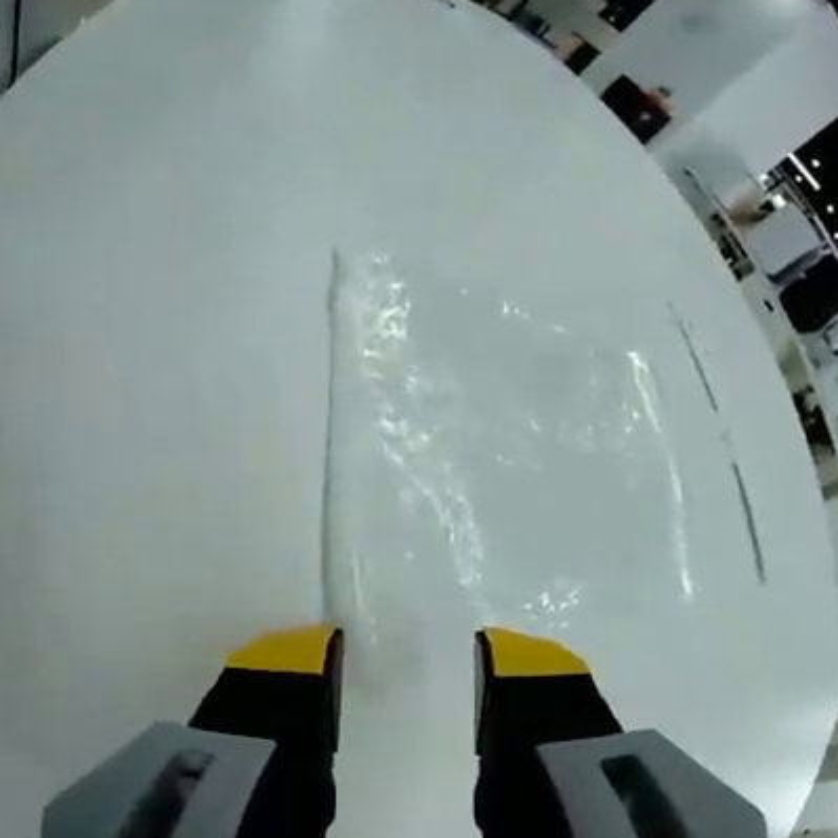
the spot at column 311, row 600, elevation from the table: 0.0 centimetres
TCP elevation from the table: 1.9 centimetres
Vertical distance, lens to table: 13.7 centimetres
